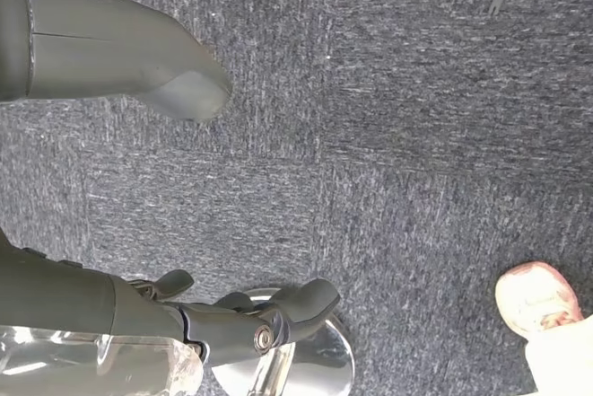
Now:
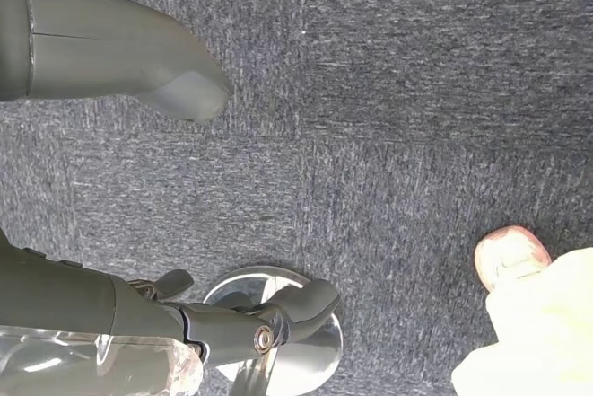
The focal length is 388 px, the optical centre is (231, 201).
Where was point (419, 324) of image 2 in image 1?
[434, 357]
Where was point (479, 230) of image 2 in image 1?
[501, 264]
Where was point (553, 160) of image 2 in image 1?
[581, 196]
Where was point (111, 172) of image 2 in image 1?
[128, 187]
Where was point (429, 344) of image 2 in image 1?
[444, 378]
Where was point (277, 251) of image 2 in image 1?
[291, 274]
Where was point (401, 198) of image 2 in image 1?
[421, 228]
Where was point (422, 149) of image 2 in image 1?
[444, 179]
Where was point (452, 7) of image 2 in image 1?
[481, 39]
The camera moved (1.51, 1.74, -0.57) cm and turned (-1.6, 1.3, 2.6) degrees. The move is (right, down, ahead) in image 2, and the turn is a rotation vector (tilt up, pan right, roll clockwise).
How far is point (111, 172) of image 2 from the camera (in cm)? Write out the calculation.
In image 1: (128, 187)
Lens distortion: small
Without the rotation = (128, 187) rotated by (1.6, -1.3, -2.6) degrees = (118, 181)
Shift in y = 181 − 172 = 9 px, too small to triangulate
Depth ≈ 82.9 cm
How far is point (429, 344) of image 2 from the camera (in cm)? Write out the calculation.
In image 1: (444, 378)
Lens distortion: small
Without the rotation = (444, 378) rotated by (1.6, -1.3, -2.6) degrees = (438, 354)
Shift in y = 354 − 344 = 10 px
Pixels from centre = 354 − 201 = 153 px
Depth = (focal length × move down − pixels from centre × move ahead) ÷ shift = (388 × 1.74 − 153 × (-0.57)) ÷ 10 = (675.12 − (-87.21)) ÷ 10 = 762.33 ÷ 10 = 76.2 cm
